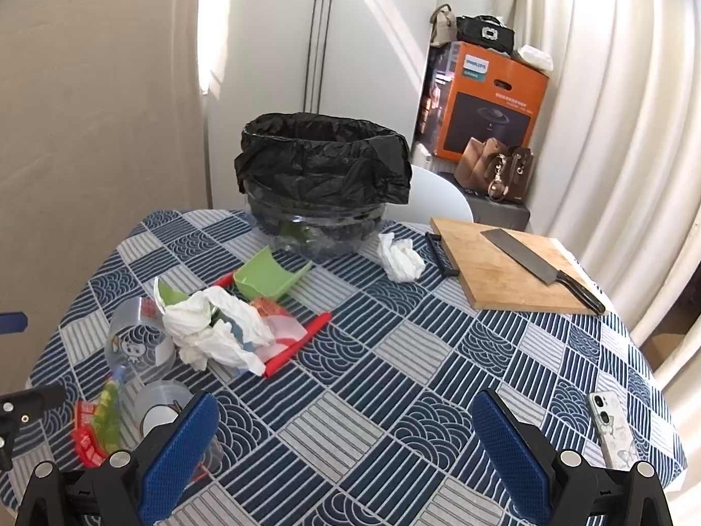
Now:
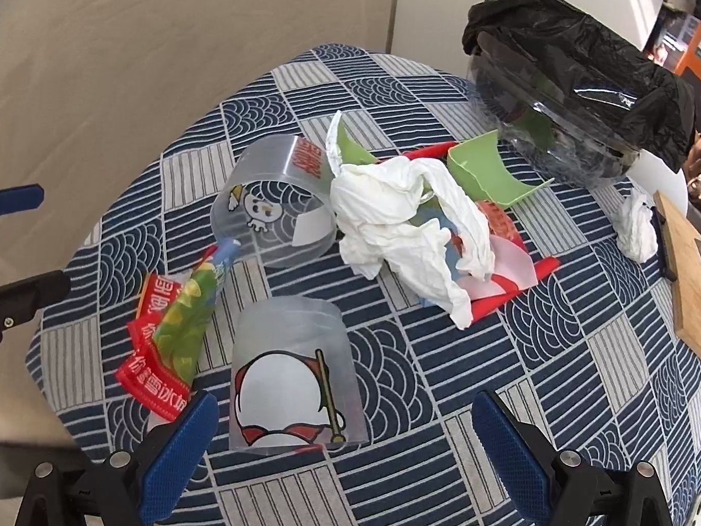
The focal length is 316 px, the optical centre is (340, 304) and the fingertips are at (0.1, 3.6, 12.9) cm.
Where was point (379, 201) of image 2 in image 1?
[189, 321]
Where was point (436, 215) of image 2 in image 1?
[221, 317]
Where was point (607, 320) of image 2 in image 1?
[389, 331]
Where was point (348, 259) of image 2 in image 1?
[186, 361]
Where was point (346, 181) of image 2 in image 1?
[169, 315]
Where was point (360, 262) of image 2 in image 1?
[193, 361]
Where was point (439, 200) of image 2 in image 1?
[220, 308]
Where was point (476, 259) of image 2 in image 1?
[253, 333]
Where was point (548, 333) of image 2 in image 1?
[336, 359]
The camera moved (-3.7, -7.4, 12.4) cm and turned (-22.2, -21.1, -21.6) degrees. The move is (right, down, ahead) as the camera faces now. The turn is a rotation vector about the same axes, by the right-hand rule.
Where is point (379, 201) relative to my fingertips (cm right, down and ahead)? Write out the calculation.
In image 1: (189, 321)
Lens distortion: too large to triangulate
Depth by eye ≈ 16.2 cm
Right of the camera ≈ 2.1 cm
Down from the camera ≈ -5.5 cm
From the fingertips = (right, down, depth) − fingertips = (2.1, -5.5, 16.2) − (0.1, 3.6, 12.9) = (2.0, -9.1, 3.3) cm
If I closed now, would that point be between the fingertips? no
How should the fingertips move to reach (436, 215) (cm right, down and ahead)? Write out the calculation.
In image 1: (221, 317)
Lens distortion: too large to triangulate
Depth by eye ≈ 17.5 cm
Right of the camera ≈ 5.6 cm
Down from the camera ≈ -5.2 cm
From the fingertips = (right, down, depth) − fingertips = (5.6, -5.2, 17.5) − (0.1, 3.6, 12.9) = (5.5, -8.8, 4.6) cm
If I closed now, would that point be between the fingertips? no
